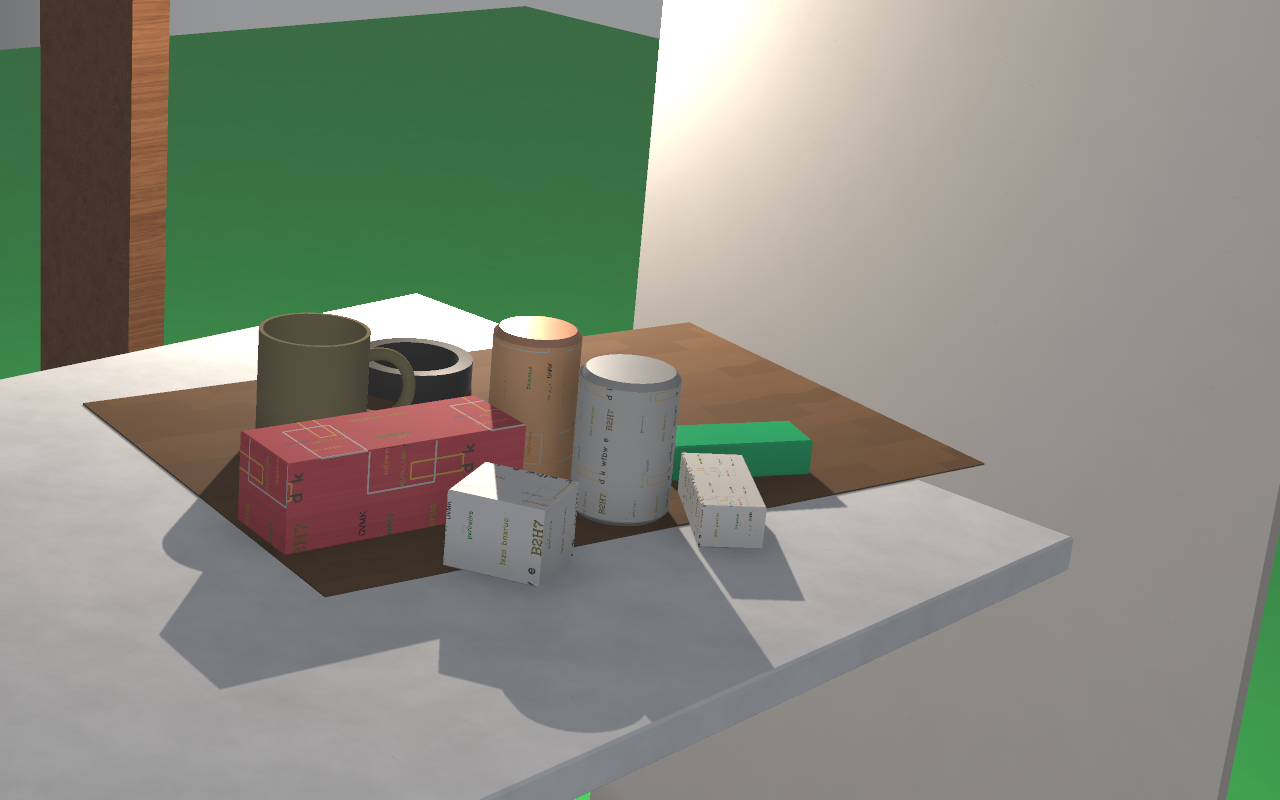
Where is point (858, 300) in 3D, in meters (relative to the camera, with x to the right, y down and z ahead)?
(0.217, -0.099, 2.170)

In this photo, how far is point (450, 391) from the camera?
1814mm

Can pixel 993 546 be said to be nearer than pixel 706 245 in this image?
Yes

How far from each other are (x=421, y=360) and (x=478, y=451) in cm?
33.4

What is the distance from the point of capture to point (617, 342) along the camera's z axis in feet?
6.582

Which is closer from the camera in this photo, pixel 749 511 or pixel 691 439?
pixel 749 511

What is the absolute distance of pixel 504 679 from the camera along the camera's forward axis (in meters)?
1.348

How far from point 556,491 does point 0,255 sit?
3.215m

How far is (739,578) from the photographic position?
1.526 metres

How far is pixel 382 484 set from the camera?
4.990 ft

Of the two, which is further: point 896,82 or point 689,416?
point 896,82

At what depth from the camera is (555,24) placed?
762.6cm

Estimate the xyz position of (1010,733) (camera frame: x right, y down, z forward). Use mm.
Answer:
(363, 327, 2146)

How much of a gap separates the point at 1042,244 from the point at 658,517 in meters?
0.593

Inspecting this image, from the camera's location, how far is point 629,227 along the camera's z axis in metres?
5.094

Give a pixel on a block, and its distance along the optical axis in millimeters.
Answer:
[751, 443], 1700 millimeters

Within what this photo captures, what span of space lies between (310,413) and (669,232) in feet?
2.444

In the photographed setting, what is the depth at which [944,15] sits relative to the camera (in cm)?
204.0
